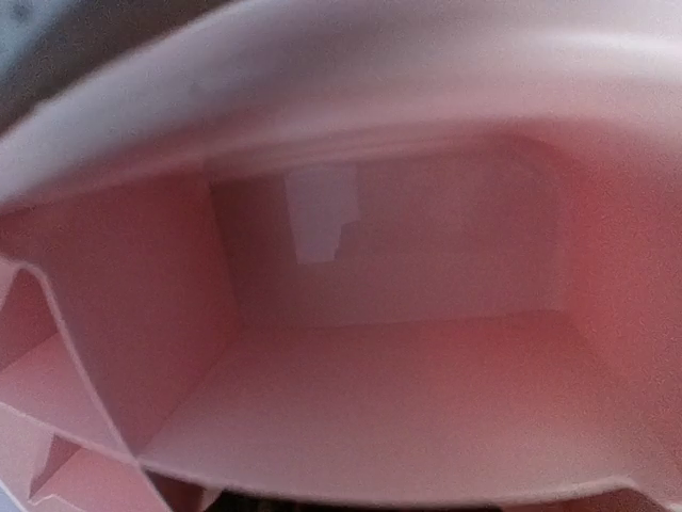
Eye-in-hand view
Compute the depth of the surface at column 269, row 468 in camera coordinates.
a: 153mm b: 62mm c: 98mm

b

Compute the depth of the tray near column 405, row 256 in camera coordinates.
a: 103mm b: 38mm c: 23mm d: 63mm

a

Between the surface at column 515, row 420 and the tray near column 405, row 256, what's the distance?
a: 55mm b: 26mm c: 116mm

a

